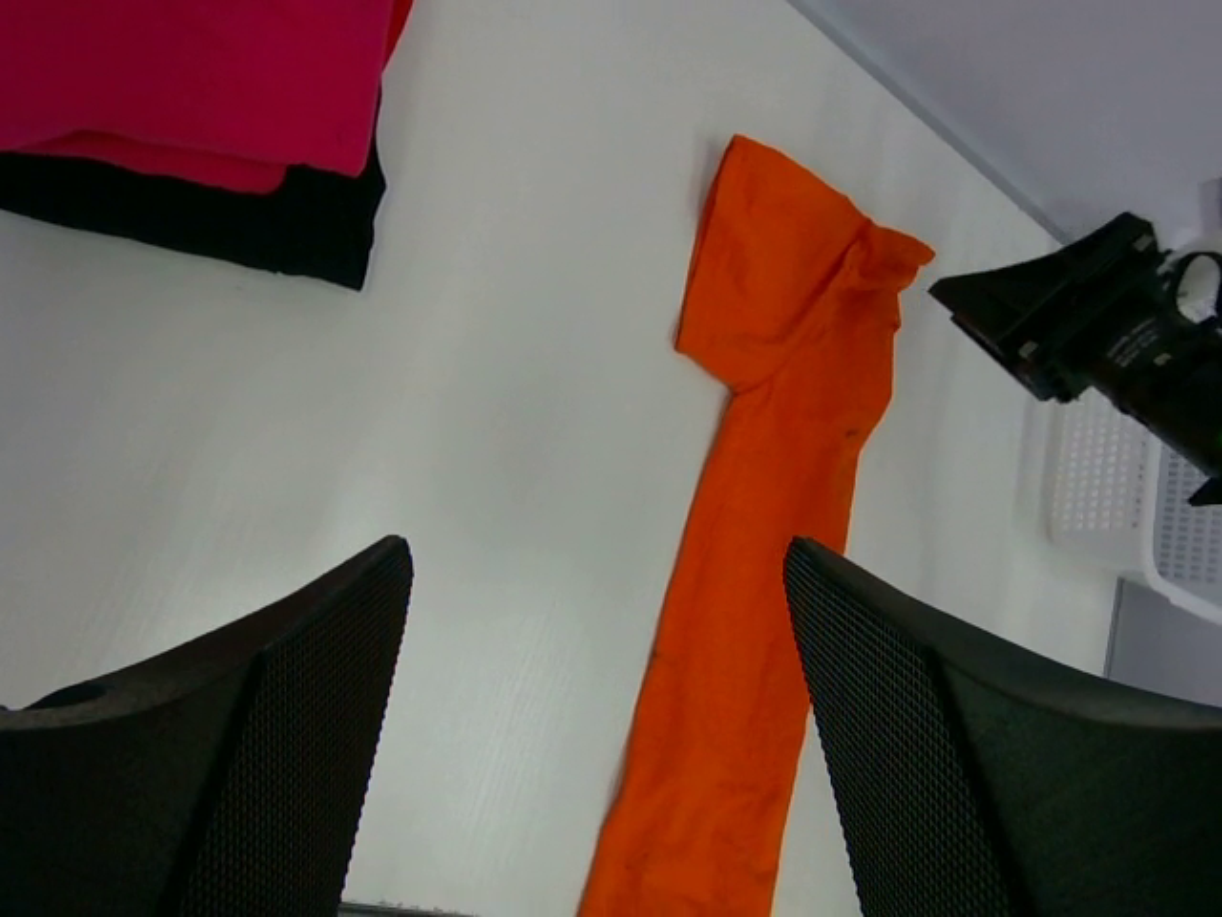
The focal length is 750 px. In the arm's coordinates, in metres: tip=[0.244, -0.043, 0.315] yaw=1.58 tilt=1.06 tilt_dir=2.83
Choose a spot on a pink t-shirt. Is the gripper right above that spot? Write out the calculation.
Pink t-shirt: at (214, 81)
Where the gripper would land: (335, 543)
Offset right in the picture ≈ -0.070 m
Offset up in the picture ≈ 0.189 m
Picture right, in the arm's axes = (cos(yaw), sin(yaw)) = (cos(1.58), sin(1.58)) = (-0.009, 1.000)
Picture up, in the arm's axes = (-sin(yaw), cos(yaw)) = (-1.000, -0.009)
Move = offset right · picture right + offset up · picture up = -0.070 · (-0.009, 1.000) + 0.189 · (-1.000, -0.009) = (-0.188, -0.072) m
New position = tip + move = (0.244, -0.043) + (-0.188, -0.072) = (0.056, -0.115) m
Distance to move = √((-0.188)² + (-0.072)²) = 0.201 m
Lined up (within 0.02 m)? 0.201 ≥ 0.02, so no
